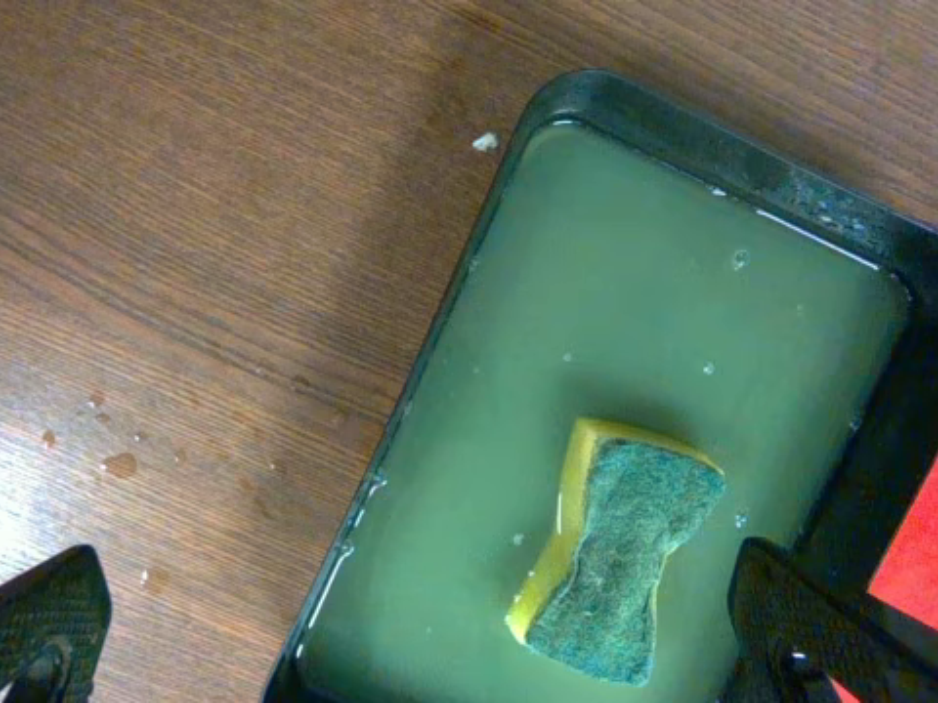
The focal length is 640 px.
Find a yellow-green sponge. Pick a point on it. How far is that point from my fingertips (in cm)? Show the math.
Where the fingertips would meet: pixel (418, 577), depth ≈ 9.5 cm
Yellow-green sponge: pixel (641, 485), depth ≈ 23.9 cm
Forward = object depth - fingertip depth = 23.9 - 9.5 = 14.4 cm
Right of the fingertips ≈ 8.3 cm
Down from the fingertips ≈ 1.6 cm
Total distance = √(forward² + right² + down²) = √(14.4² + 8.3² + 1.6²) = 16.7 cm
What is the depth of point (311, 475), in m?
0.26
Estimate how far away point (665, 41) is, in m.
0.26
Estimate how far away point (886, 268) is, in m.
0.26
